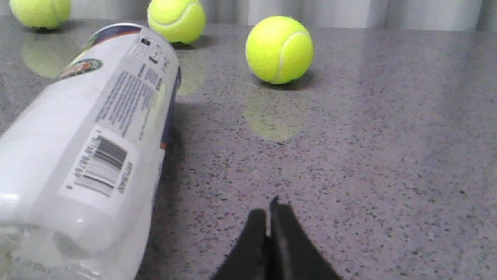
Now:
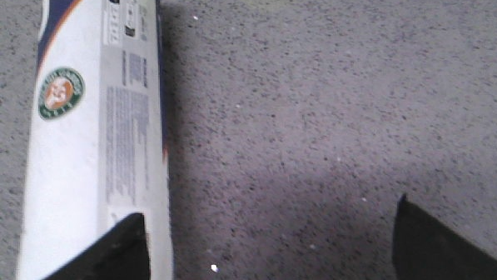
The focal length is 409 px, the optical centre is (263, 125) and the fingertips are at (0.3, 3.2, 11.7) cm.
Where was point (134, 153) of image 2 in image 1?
[134, 111]
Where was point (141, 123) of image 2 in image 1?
[147, 102]
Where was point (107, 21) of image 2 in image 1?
[136, 47]
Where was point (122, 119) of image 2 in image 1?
[130, 90]
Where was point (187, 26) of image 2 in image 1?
[200, 114]
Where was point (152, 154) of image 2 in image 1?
[152, 126]
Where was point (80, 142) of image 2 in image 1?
[83, 87]
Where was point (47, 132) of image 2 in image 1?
[53, 85]
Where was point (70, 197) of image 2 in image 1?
[58, 111]
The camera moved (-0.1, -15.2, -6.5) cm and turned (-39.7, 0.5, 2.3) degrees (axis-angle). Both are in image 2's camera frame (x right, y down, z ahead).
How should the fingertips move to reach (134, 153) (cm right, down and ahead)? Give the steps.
Match in image 1: (134, 111)
Lens distortion: small
With the camera's turn undone = (134, 111) rotated by (39.7, -0.5, -2.3) degrees = (79, -231)
Parallax in y = -231 - 153 = -384 px
Pixels from centre = -231 - 125 = -356 px
Depth = (focal length × move down - pixels from centre × move ahead) / parallax = (409 × (-15.2) - (-356) × (-6.5)) / (-384) = (-6216.8 - 2314) / (-384) = -8530.8 / (-384) = 22.2 cm
Right of the camera = (x - centre x) × depth / focal length = (134 - 263) × 22.2 / 409 = -7.0 cm
Down from the camera = (y - centre y) × depth / focal length = (153 - 125) × 22.2 / 409 = 1.5 cm
Offset = (right, down, depth) - fingertips = (-7.0, 1.5, 22.2) - (0.3, 3.2, 11.7) = (-7.3, -1.7, 10.5) cm
Between the fingers? no
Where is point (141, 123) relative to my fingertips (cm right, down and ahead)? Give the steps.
Match in image 1: (147, 102)
Lens distortion: small
With the camera's turn undone = (147, 102) rotated by (39.7, -0.5, -2.3) degrees = (92, -248)
Parallax in y = -248 - 123 = -371 px
Pixels from centre = -248 - 125 = -373 px
Depth = (focal length × move down - pixels from centre × move ahead) / parallax = (409 × (-15.2) - (-373) × (-6.5)) / (-371) = (-6216.8 - 2424.5) / (-371) = -8641.3 / (-371) = 23.3 cm
Right of the camera = (x - centre x) × depth / focal length = (141 - 263) × 23.3 / 409 = -7.0 cm
Down from the camera = (y - centre y) × depth / focal length = (123 - 125) × 23.3 / 409 = -0.1 cm
Offset = (right, down, depth) - fingertips = (-7.0, -0.1, 23.3) - (0.3, 3.2, 11.7) = (-7.3, -3.3, 11.6) cm
Between the fingers? no
